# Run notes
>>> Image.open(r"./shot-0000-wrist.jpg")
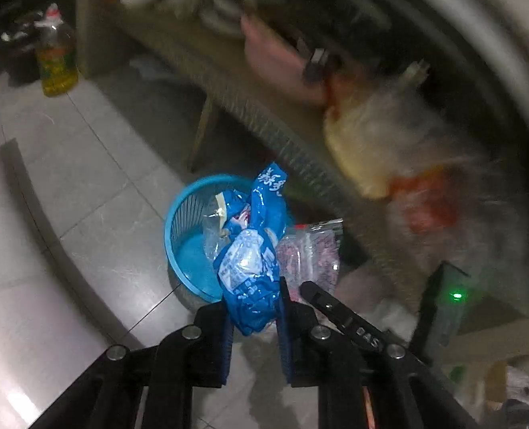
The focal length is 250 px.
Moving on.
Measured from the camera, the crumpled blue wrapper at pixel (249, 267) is 10 cm away.
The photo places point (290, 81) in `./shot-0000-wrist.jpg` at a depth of 37 cm.
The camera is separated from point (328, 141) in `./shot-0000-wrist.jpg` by 40 cm.
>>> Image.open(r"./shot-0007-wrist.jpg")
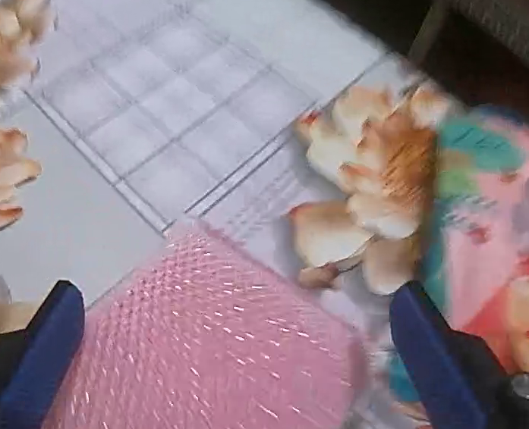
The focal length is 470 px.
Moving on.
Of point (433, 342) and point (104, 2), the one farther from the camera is point (104, 2).
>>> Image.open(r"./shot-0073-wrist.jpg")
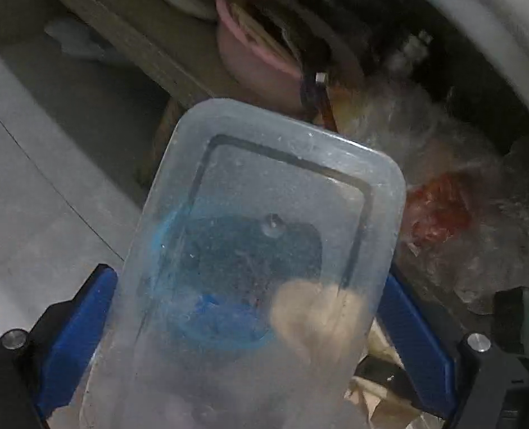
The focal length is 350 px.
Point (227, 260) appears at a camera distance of 10 cm.
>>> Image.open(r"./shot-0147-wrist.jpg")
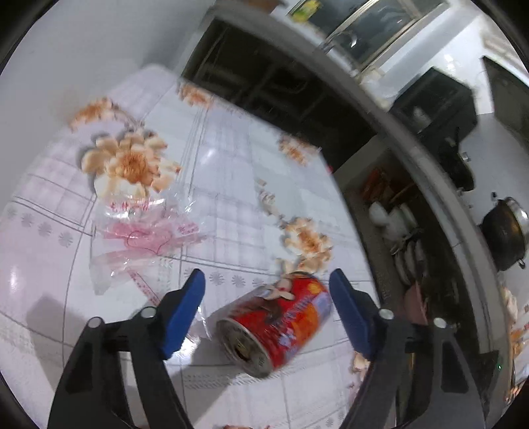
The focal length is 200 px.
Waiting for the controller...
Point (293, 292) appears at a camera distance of 16 cm.
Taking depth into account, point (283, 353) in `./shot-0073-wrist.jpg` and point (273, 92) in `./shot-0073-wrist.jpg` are 45 cm apart.
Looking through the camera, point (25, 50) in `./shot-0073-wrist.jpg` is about 73 cm away.
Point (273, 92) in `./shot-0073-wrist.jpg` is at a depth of 49 cm.
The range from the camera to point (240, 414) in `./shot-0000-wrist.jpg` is 47 cm.
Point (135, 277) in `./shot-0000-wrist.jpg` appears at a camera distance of 51 cm.
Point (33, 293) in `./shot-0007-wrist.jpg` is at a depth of 15 cm.
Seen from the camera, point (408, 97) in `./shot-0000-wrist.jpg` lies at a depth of 33 cm.
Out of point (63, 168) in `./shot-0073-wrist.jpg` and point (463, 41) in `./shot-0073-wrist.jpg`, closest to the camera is point (463, 41) in `./shot-0073-wrist.jpg`.
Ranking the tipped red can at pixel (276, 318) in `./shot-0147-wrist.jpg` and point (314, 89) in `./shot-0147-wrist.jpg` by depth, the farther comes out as point (314, 89) in `./shot-0147-wrist.jpg`.
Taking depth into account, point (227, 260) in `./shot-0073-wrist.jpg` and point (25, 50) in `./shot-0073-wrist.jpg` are 103 cm apart.
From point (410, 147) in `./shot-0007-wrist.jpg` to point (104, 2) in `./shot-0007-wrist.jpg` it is 18 cm.
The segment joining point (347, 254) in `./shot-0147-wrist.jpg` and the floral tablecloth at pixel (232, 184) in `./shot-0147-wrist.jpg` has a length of 25 cm.
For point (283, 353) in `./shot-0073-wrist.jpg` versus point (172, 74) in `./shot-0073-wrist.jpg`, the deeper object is point (172, 74) in `./shot-0073-wrist.jpg`.
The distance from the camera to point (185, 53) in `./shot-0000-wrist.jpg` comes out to 39 cm.
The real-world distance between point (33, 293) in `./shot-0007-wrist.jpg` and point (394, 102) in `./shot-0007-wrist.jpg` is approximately 19 cm.
